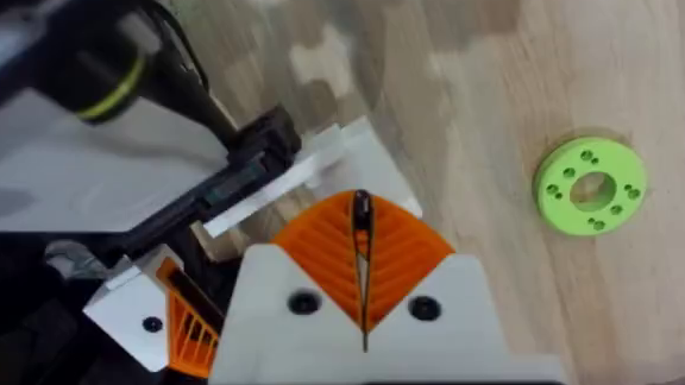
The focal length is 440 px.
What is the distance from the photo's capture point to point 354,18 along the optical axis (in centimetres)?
34.3

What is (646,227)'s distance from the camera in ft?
1.288

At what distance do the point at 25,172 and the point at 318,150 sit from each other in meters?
0.103

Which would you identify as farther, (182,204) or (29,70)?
(182,204)

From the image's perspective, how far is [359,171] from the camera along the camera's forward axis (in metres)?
0.204

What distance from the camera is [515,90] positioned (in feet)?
1.165

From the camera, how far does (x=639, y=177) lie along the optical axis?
35.6 centimetres

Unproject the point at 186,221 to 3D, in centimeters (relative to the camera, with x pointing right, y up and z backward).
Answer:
(-7.1, -1.3, -20.0)

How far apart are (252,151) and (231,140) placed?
0.017 metres

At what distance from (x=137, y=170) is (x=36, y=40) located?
0.282 feet

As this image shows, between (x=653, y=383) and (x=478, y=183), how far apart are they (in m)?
0.313

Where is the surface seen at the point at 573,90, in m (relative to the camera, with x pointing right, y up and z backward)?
(0.190, 0.084, -0.351)

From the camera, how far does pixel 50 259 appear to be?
1.574 m

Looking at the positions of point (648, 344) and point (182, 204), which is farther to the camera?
point (648, 344)

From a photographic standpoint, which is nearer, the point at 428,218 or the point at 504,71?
the point at 504,71

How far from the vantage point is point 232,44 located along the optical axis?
0.358 metres

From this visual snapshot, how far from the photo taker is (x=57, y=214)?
148mm
